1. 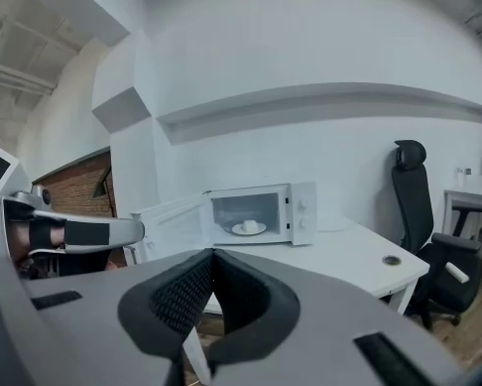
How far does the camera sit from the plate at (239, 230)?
around 26.2 in
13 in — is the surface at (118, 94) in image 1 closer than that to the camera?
no
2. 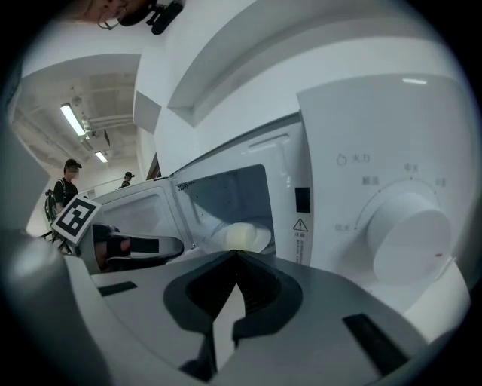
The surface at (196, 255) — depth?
around 12.4 in
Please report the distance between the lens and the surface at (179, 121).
around 22.3 in
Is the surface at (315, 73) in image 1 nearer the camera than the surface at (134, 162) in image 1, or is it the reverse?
the surface at (315, 73) in image 1
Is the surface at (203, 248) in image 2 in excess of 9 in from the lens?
yes
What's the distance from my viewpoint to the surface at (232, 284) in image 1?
around 3.5 in
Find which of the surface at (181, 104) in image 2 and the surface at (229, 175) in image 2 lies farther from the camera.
the surface at (181, 104) in image 2
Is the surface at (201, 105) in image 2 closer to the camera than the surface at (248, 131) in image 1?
yes
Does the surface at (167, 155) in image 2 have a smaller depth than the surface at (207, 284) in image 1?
no
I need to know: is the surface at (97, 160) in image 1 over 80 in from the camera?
no
